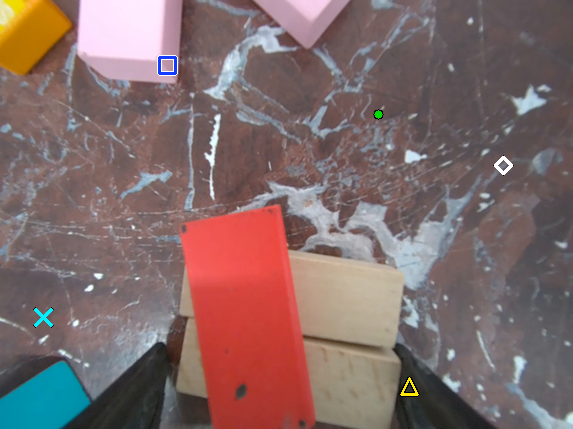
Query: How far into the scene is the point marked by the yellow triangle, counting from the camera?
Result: 0.080m
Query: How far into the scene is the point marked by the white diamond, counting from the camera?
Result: 0.101m
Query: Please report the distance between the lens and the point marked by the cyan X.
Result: 0.094m
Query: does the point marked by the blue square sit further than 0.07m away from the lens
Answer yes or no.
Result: yes
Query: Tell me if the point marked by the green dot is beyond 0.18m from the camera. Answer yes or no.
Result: no
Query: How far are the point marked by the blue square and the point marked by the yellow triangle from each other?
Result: 0.132m
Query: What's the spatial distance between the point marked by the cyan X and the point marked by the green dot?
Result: 0.157m
